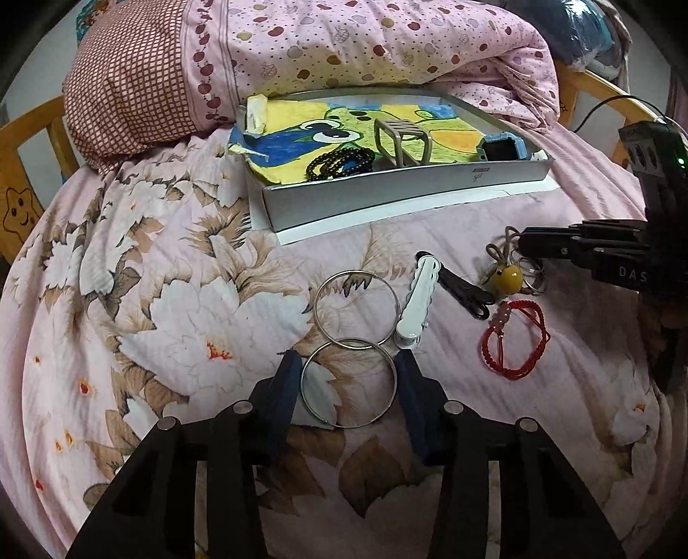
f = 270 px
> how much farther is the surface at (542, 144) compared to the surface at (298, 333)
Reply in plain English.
Depth difference is 19.0 centimetres.
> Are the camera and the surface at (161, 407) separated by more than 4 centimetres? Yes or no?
yes
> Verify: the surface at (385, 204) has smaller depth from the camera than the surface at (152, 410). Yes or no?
no
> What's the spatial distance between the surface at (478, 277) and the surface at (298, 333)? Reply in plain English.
They're about 11.0 centimetres apart.
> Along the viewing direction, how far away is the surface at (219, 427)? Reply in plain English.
Roughly 6.6 centimetres.
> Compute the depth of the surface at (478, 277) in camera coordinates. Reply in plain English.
Looks like 14.7 centimetres.
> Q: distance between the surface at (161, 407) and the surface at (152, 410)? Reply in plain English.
Roughly 0.5 centimetres.
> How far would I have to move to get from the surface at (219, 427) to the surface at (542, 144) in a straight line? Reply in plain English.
54.9 centimetres or so.
